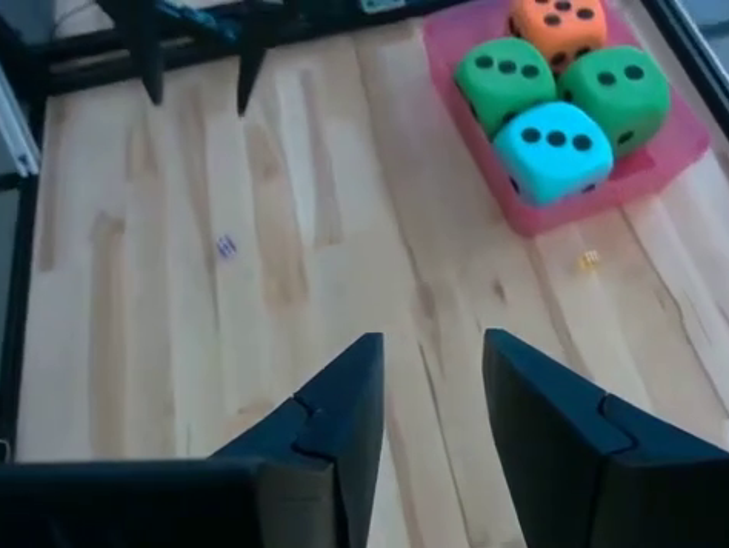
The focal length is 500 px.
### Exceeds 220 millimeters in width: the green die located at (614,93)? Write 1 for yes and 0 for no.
0

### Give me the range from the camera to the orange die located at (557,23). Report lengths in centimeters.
About 48.1 centimeters

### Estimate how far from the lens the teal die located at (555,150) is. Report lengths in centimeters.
About 42.3 centimeters

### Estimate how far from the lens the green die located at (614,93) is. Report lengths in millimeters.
About 442 millimeters

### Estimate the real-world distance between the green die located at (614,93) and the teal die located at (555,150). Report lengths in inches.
About 3.3 inches

